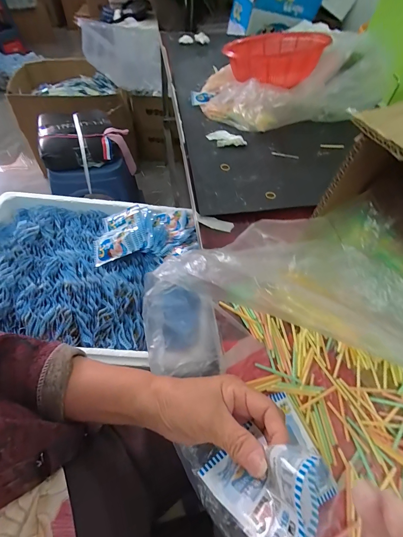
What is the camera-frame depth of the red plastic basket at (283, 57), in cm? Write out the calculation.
Edge pixels: (221, 51), (323, 51)
Actual size across the line of sight ≈ 28.2 cm
Size in pixels = 323 - 221 = 102 px
Focal length ≈ 270 px
Distance from the camera = focal length × actual size / size in pixels = 270 × 28.2 / 102 = 74.6 cm
